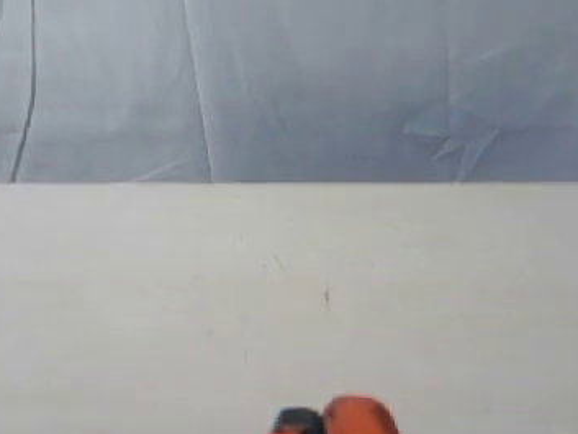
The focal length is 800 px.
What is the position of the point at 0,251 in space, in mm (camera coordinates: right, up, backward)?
(-228, -28, -650)

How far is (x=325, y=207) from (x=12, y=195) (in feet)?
0.957

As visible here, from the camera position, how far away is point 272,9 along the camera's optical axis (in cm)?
78.4

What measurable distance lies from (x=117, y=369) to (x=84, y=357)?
28 millimetres

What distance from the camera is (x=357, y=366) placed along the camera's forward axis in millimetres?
476

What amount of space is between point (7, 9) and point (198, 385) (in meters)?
0.536

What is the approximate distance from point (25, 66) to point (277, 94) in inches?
10.66

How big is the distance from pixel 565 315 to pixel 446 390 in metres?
0.107

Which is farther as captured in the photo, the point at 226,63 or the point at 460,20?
the point at 226,63

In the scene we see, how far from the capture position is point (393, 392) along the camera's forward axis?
451 mm

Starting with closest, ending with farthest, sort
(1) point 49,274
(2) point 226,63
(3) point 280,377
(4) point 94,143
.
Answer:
(3) point 280,377 → (1) point 49,274 → (2) point 226,63 → (4) point 94,143

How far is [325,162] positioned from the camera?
33.20 inches

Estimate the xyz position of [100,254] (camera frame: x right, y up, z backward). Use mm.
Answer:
(-146, -29, -631)

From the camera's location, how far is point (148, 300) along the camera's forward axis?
563 mm

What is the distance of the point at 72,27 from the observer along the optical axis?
2.747 ft

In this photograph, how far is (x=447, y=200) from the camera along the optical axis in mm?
664

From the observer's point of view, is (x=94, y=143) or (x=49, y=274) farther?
(x=94, y=143)

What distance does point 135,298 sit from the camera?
1.859 feet

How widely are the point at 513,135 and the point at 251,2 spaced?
283 millimetres

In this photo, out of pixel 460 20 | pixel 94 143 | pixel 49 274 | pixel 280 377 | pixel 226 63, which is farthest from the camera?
pixel 94 143

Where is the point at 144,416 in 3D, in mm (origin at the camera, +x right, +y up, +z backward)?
(-81, -112, -452)

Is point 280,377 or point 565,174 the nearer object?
point 280,377

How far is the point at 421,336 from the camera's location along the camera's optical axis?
0.497 meters
